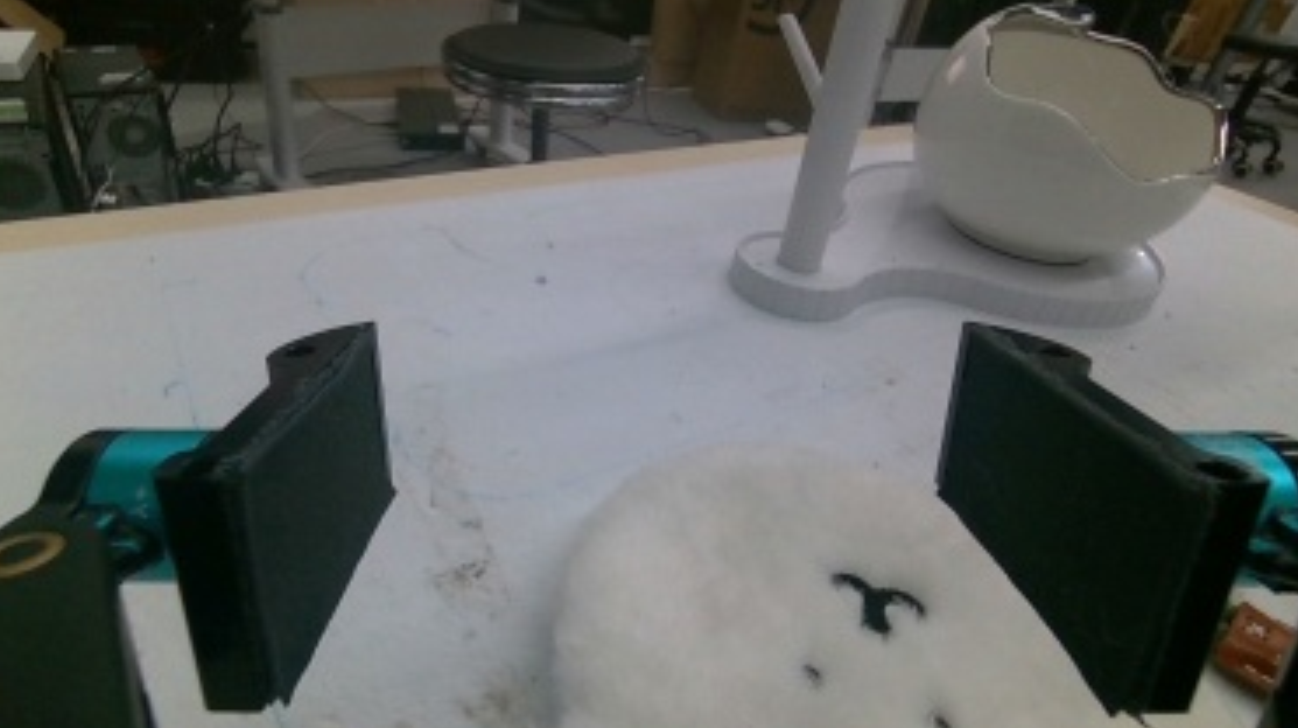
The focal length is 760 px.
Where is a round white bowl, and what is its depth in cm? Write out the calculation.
Position in the image: (1065, 145)
Edges: (942, 71), (1179, 219)
Span in pixels = sqrt((1179 - 942)^2 + (219 - 71)^2) = 279 px
Real span: about 12.5 cm
Distance from the camera = focal length * real span / span in pixels = 760 * 12.5 / 279 = 34.1 cm
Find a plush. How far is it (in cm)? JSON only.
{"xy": [802, 638], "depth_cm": 19.1}
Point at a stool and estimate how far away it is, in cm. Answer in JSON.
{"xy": [544, 68], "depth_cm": 106.0}
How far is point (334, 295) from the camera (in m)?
0.302
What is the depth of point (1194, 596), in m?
0.067
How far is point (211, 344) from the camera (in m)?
0.264
